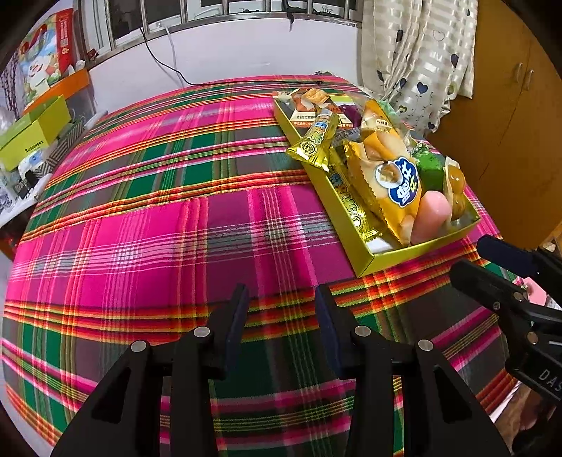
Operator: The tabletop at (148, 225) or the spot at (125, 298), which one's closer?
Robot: It's the spot at (125, 298).
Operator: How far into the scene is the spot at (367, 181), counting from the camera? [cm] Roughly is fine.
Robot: I'd say 13 cm.
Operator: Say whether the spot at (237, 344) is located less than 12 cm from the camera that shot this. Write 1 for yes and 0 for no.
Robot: 1
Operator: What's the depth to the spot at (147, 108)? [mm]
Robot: Around 391 mm.
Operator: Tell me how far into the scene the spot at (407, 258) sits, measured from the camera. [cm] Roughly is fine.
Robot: It's 15 cm away.
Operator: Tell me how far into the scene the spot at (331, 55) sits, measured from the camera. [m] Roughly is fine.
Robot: Roughly 0.57 m.
